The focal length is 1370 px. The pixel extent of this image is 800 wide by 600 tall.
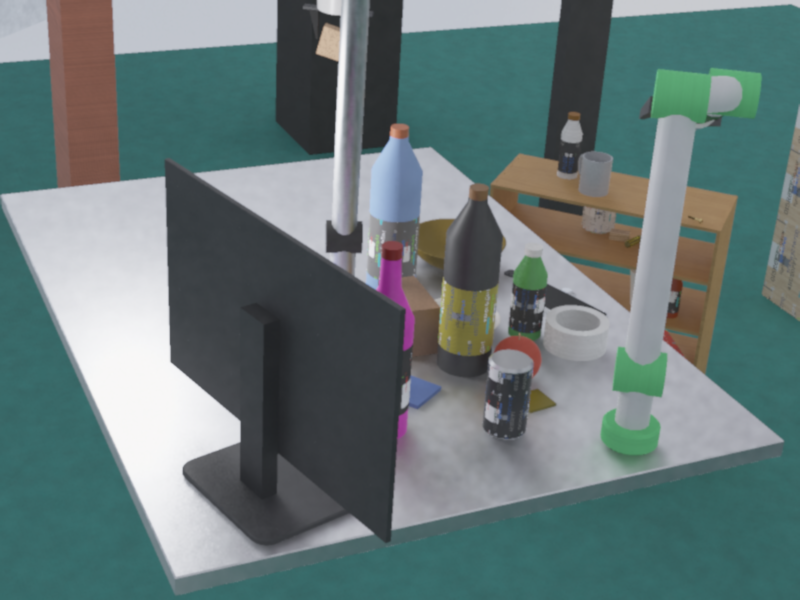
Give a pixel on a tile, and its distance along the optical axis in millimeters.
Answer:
(539,401), 2132 millimeters

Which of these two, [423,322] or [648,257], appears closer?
[648,257]

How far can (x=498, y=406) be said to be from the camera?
201.0 centimetres

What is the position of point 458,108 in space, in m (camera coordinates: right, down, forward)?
(0.261, -0.854, 6.108)

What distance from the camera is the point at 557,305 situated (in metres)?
2.418

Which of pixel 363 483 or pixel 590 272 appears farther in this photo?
pixel 590 272

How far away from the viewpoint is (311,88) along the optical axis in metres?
5.378

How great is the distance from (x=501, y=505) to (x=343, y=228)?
1.851 feet

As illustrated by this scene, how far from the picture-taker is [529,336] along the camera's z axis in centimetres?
231.0

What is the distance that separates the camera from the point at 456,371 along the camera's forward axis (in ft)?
7.193

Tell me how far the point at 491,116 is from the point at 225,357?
4.288 metres

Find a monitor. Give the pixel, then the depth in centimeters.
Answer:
(282, 368), 177.5 centimeters

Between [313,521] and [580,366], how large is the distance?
621mm

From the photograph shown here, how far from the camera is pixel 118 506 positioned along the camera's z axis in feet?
11.058

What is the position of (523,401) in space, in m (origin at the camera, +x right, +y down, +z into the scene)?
(0.181, 0.149, 2.011)

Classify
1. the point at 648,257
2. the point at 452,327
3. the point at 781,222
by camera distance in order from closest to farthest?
the point at 648,257 < the point at 452,327 < the point at 781,222

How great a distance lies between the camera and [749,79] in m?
1.969

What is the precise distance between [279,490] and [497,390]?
0.356 m

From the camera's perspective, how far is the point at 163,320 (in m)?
2.307
